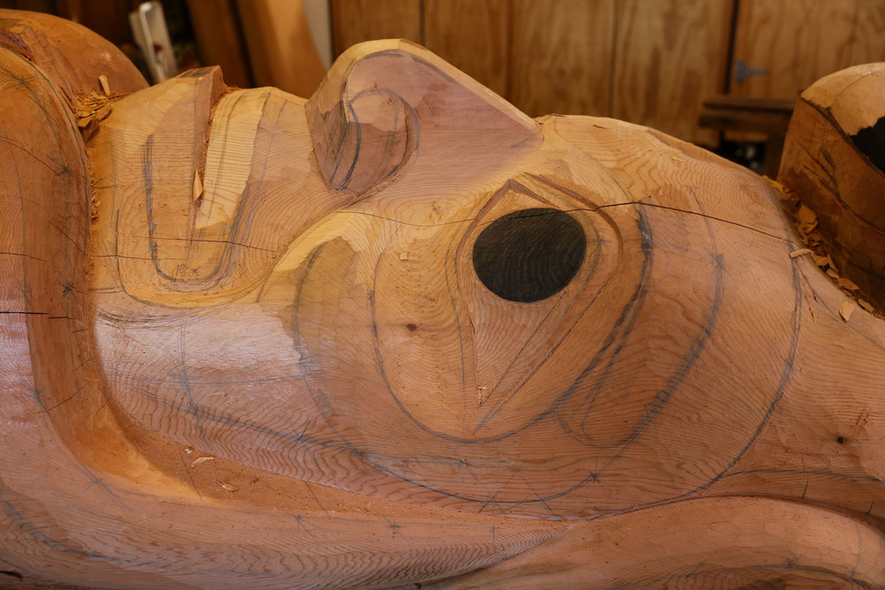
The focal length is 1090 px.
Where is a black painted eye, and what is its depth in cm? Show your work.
Location: (529, 254)
Edge pixels: (476, 271), (585, 236)
Apparent size = sqrt((585 - 476)^2 + (271 - 236)^2) = 114 px
True size ≈ 10.0 cm
Depth = focal length * true size / apparent size = 1090 * 10.0 / 114 = 95.6 cm
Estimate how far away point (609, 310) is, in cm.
94.0
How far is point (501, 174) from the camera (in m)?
1.02
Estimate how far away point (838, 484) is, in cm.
94.9
